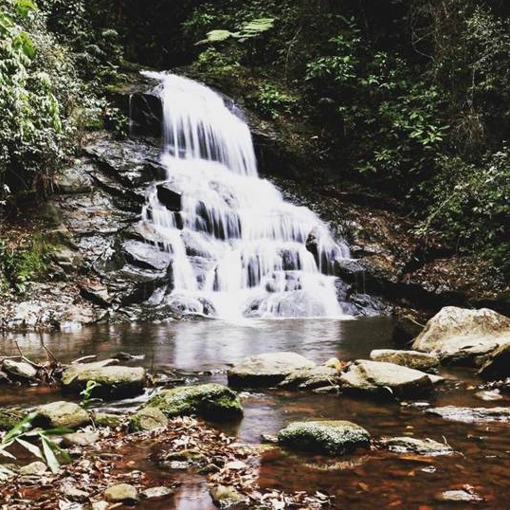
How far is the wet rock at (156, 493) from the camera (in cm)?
306.4
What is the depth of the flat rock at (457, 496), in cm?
303.3
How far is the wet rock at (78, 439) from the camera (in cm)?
381.6
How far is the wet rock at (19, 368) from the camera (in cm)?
555.9
